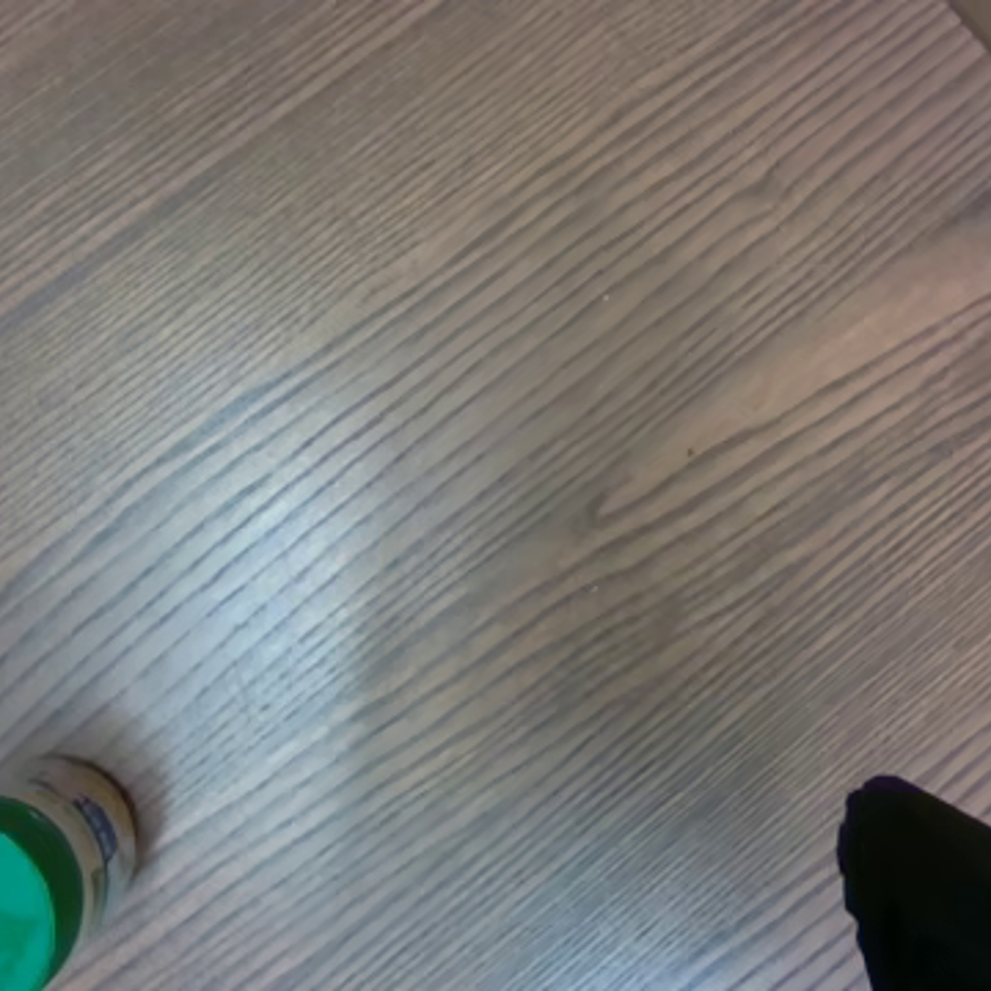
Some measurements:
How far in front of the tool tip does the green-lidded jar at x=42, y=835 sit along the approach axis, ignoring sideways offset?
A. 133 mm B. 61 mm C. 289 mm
A
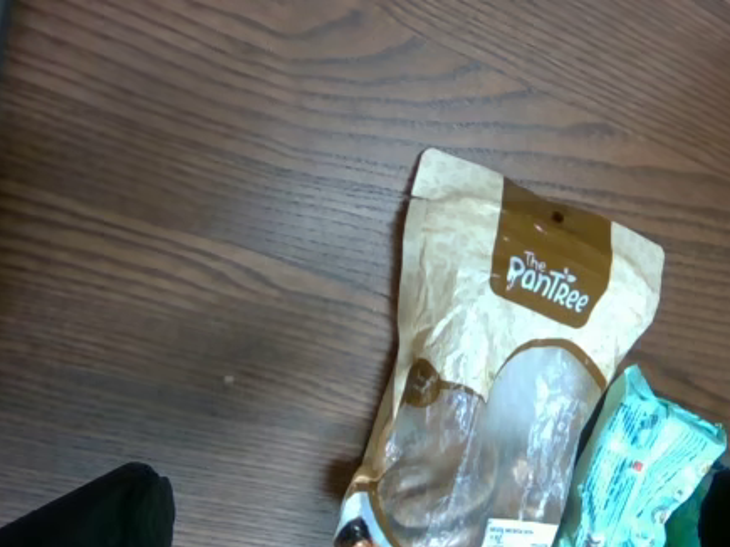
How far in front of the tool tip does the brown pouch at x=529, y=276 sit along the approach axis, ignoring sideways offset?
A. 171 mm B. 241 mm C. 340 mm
A
